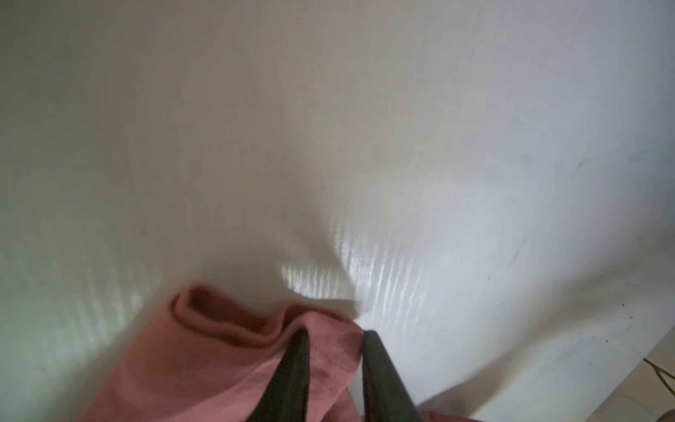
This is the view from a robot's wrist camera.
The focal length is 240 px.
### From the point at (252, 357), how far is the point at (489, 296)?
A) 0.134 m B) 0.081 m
A) 0.134 m

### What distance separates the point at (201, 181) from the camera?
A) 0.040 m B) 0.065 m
B) 0.065 m

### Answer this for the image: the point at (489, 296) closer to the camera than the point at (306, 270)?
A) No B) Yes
A) No

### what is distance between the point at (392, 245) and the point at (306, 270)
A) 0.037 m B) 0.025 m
A) 0.037 m

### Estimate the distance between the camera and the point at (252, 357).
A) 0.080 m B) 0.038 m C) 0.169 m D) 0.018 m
A) 0.080 m

